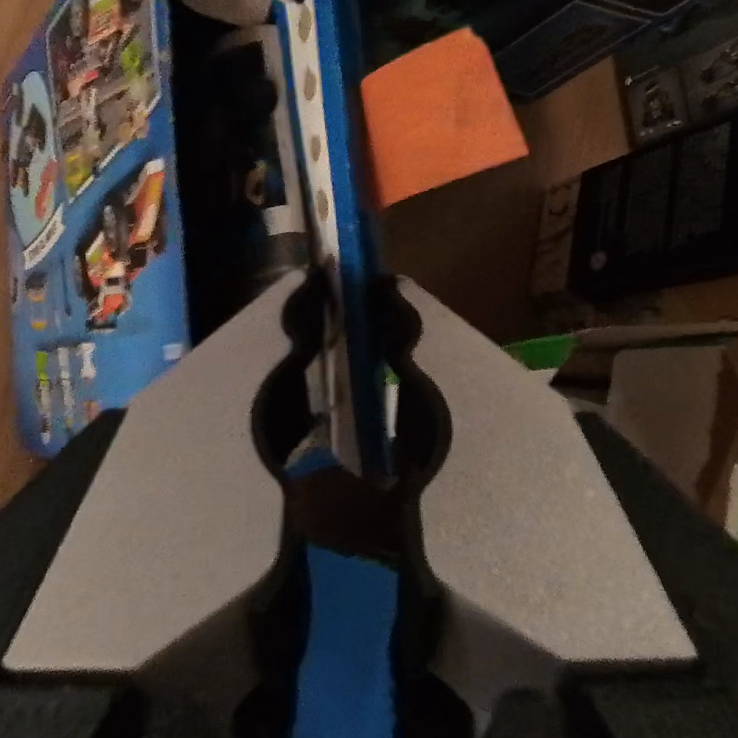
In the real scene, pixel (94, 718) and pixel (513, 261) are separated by three hundred seventy-six millimetres, point to point.
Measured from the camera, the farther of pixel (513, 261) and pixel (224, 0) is pixel (513, 261).
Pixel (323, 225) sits one hundred forty-one millimetres from the camera.
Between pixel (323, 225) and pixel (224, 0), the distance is sixty-two millimetres.
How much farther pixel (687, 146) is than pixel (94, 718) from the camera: two hundred seventy-four millimetres.
